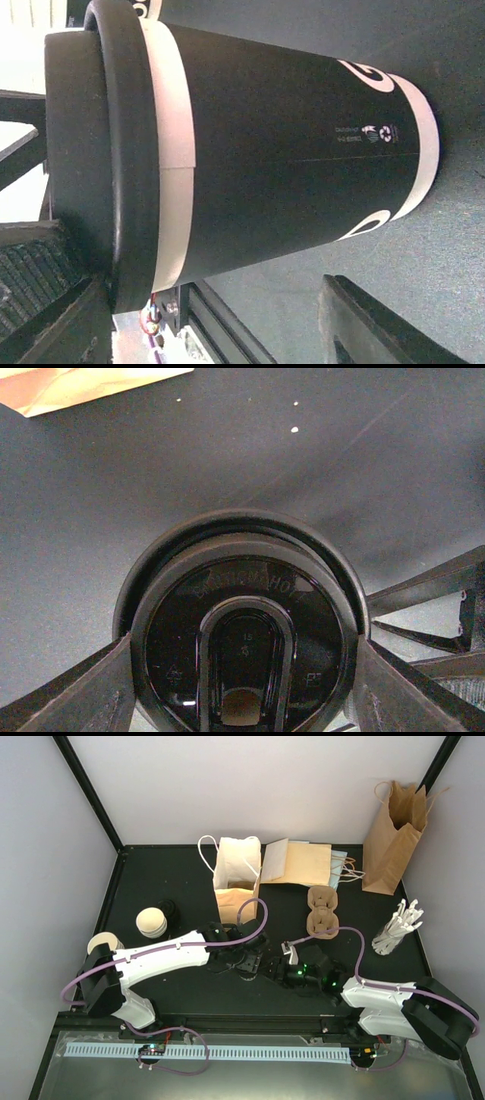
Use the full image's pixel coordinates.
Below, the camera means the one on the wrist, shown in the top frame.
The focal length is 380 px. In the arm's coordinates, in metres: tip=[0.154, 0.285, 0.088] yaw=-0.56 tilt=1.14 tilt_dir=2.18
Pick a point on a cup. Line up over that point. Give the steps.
Cup: pixel (286, 153)
Spot straight below the gripper: (435, 247)
Offset right in the picture: about 0.007 m (measured in the arm's xy plane; from this camera angle, the point appears left of the landing spot)
Offset up in the picture: about 0.036 m
Picture right, in the arm's axes = (cos(yaw), sin(yaw)) = (cos(-0.56), sin(-0.56)) = (0.847, -0.531)
Picture up, in the arm's axes = (-sin(yaw), cos(yaw)) = (0.531, 0.847)
Move = offset right * picture right + offset up * picture up = 0.007 * (0.847, -0.531) + 0.036 * (0.531, 0.847) = (0.025, 0.027) m
New position = tip + move = (0.154, 0.285) + (0.025, 0.027) = (0.179, 0.312) m
Distance to move = sqrt(0.025^2 + 0.027^2) = 0.037 m
Lined up before moving (within 0.02 m)? 0.037 >= 0.02, so no
